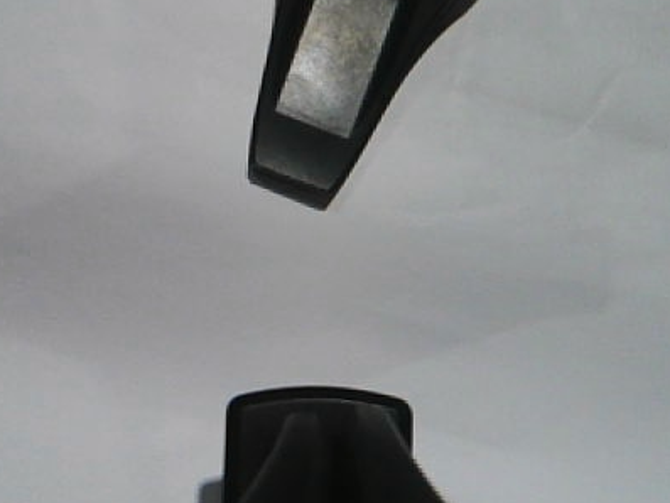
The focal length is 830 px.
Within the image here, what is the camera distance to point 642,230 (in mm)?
260

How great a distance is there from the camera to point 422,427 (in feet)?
0.713

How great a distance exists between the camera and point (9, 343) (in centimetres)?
21.9

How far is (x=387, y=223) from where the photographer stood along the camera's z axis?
24.8cm

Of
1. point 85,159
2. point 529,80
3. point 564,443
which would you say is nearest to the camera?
point 564,443

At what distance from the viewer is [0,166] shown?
9.63 inches

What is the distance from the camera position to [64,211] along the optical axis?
23.9 centimetres

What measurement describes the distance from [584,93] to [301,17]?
0.110 metres

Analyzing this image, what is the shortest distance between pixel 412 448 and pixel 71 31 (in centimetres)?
17.1

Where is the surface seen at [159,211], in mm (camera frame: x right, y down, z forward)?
(-51, -11, 242)

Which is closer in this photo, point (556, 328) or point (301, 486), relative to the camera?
point (301, 486)

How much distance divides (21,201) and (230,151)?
6.2 cm

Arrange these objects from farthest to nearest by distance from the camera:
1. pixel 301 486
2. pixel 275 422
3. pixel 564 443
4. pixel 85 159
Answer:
pixel 85 159, pixel 564 443, pixel 275 422, pixel 301 486

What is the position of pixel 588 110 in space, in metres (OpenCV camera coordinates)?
(0.084, -0.047, 0.279)

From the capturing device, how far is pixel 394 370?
0.732 feet

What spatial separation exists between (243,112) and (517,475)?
0.441 ft

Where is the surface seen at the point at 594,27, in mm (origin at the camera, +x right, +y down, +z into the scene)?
(91, -78, 294)

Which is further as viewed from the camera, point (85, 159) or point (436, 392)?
point (85, 159)

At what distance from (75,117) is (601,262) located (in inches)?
6.51

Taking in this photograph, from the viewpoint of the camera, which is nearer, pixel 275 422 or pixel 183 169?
pixel 275 422

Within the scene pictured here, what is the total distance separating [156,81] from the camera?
0.264 metres

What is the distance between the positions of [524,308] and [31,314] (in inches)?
5.39

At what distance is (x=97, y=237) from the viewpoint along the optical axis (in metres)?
0.236
